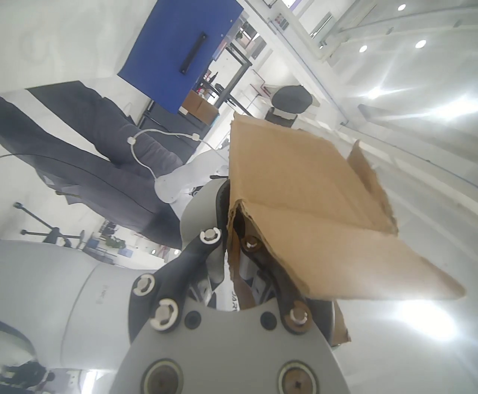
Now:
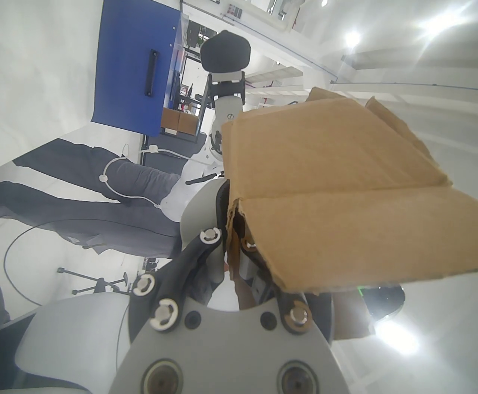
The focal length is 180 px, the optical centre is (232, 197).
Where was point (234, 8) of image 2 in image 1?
[282, 18]
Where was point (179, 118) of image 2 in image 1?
[200, 104]
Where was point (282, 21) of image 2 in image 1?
[320, 50]
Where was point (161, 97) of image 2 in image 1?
[193, 79]
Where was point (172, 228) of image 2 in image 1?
[155, 205]
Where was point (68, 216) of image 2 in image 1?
[53, 157]
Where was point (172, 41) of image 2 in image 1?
[224, 33]
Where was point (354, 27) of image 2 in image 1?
[381, 83]
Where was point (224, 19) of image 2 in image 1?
[270, 25]
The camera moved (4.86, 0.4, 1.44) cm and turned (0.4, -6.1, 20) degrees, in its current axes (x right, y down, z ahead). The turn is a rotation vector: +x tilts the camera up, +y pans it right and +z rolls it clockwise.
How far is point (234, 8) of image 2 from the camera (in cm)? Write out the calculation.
Match in image 1: (282, 18)
Lens distortion: too large to triangulate
Depth ≈ 514.1 cm
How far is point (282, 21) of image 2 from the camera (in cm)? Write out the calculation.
Match in image 1: (320, 50)
Lens distortion: too large to triangulate
Depth ≈ 534.2 cm
